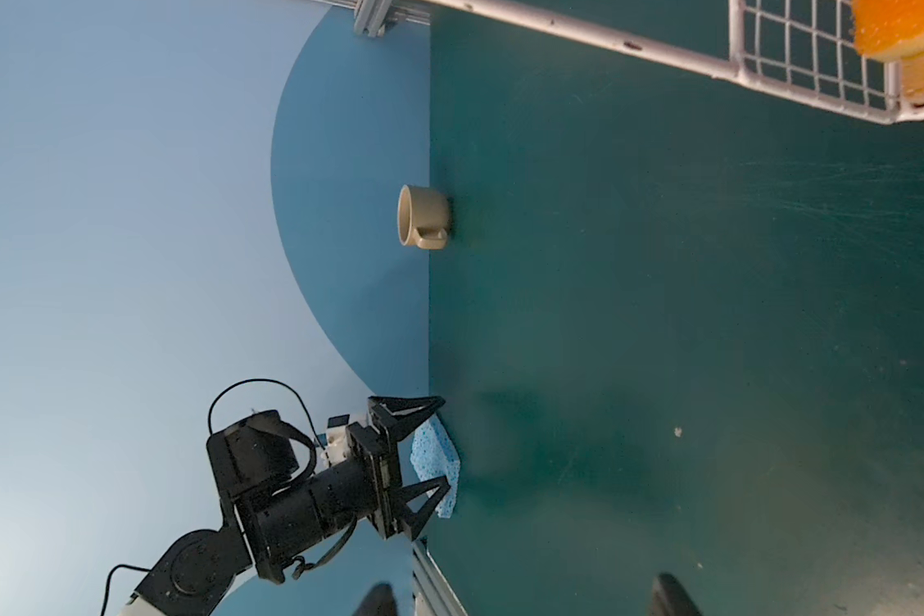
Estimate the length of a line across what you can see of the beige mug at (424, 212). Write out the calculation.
Actual span ≈ 6.8 cm
Edge pixels: (424, 187), (424, 248)
Span in the image = 248 − 187 = 61 px
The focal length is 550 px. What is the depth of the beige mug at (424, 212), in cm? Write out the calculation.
Distance = focal length × actual span ÷ span in the image = 550 × 6.8 ÷ 61 = 61.3 cm
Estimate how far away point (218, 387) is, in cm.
70.7
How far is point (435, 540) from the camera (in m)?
0.715
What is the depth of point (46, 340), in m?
0.632
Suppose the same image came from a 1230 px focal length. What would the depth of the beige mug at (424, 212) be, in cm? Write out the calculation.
Distance = focal length × actual span ÷ span in the image = 1230 × 6.8 ÷ 61 = 137.1 cm
